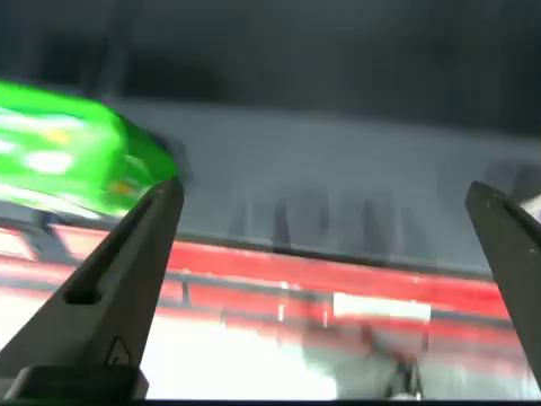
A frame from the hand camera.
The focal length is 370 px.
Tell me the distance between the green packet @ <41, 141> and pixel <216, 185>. 13 centimeters.
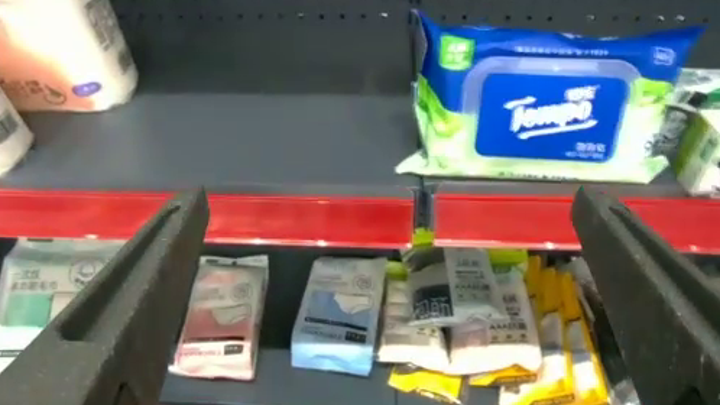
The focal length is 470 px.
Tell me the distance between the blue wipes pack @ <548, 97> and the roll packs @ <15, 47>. 43 centimeters.
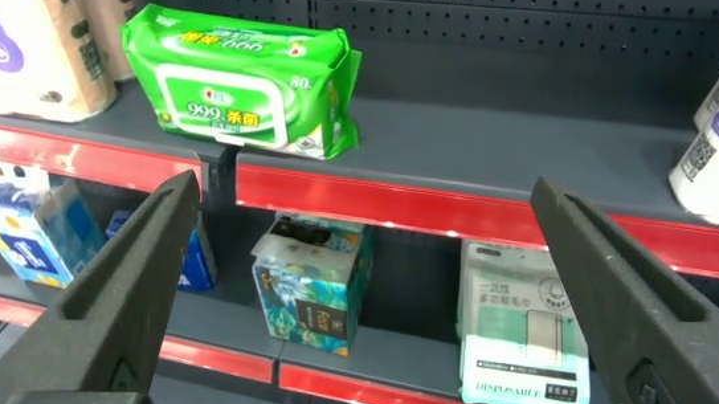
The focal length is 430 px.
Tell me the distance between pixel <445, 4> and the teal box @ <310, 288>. 40 centimeters.
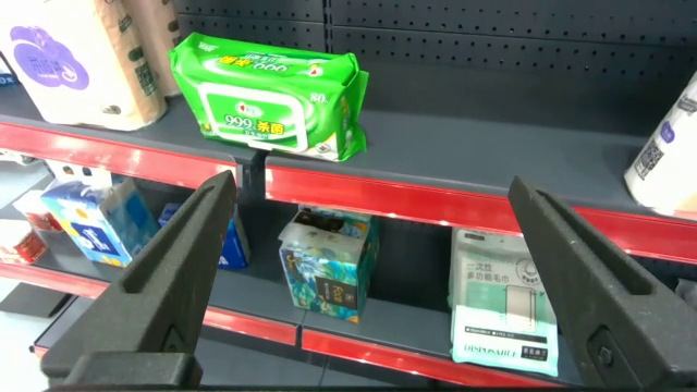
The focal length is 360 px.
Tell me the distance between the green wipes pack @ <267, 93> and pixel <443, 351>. 54 centimeters.
